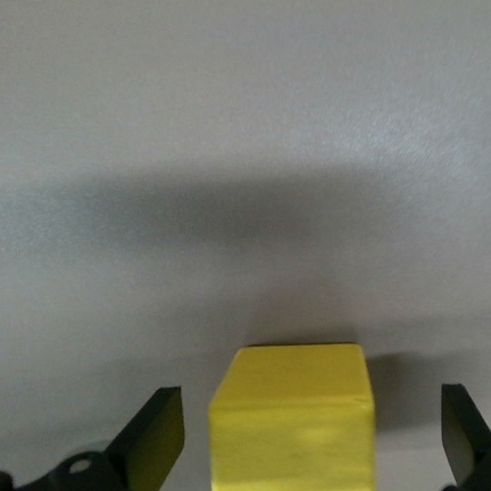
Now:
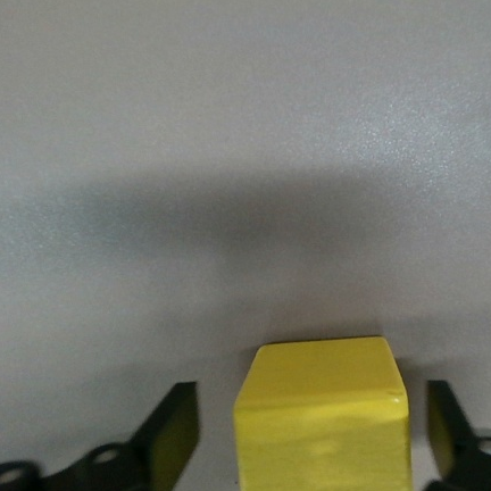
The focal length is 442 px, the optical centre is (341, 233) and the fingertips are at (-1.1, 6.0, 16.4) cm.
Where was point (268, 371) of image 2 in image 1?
[245, 373]
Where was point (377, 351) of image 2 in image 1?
[349, 358]
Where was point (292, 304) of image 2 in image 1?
[274, 307]
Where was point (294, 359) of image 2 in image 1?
[272, 362]
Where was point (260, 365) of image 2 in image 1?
[238, 367]
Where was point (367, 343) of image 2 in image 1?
[341, 350]
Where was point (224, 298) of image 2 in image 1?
[208, 299]
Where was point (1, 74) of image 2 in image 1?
out of view
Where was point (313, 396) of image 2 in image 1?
[286, 399]
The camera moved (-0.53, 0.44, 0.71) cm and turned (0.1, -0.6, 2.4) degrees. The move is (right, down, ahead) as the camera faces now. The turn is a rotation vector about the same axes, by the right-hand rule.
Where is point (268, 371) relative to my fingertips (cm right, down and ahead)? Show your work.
In image 1: (245, 373)
Lens distortion: small
Without the rotation = (245, 373) rotated by (-0.1, 0.6, -2.4) degrees = (256, 377)
Parallax in x = 256 - 268 = -12 px
Pixels from centre = 256 - 341 = -85 px
Depth = (focal length * move right - pixels from centre * move ahead) / parallax = (442 * (-0.53) - (-85) * 0.71) / (-12) = (-234.26 - (-60.35)) / (-12) = -173.91 / (-12) = 14.5 cm
Right of the camera = (x - centre x) * depth / focal length = (268 - 341) * 14.5 / 442 = -2.4 cm
Down from the camera = (y - centre y) * depth / focal length = (371 - 233) * 14.5 / 442 = 4.5 cm
Offset = (right, down, depth) - fingertips = (-2.4, 4.5, 14.5) - (-1.1, 6.0, 16.4) = (-1.3, -1.5, -1.9) cm
Would closing now pinch that exact spot? maybe
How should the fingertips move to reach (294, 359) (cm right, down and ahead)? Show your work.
In image 1: (272, 362)
Lens distortion: small
Without the rotation = (272, 362) rotated by (-0.1, 0.6, -2.4) degrees = (282, 365)
Parallax in x = 282 - 294 = -12 px
Pixels from centre = 282 - 341 = -59 px
Depth = (focal length * move right - pixels from centre * move ahead) / parallax = (442 * (-0.53) - (-59) * 0.71) / (-12) = (-234.26 - (-41.89)) / (-12) = -192.37 / (-12) = 16.0 cm
Right of the camera = (x - centre x) * depth / focal length = (294 - 341) * 16.0 / 442 = -1.7 cm
Down from the camera = (y - centre y) * depth / focal length = (359 - 233) * 16.0 / 442 = 4.6 cm
Offset = (right, down, depth) - fingertips = (-1.7, 4.6, 16.0) - (-1.1, 6.0, 16.4) = (-0.6, -1.4, -0.4) cm
Would closing now pinch that exact spot? maybe
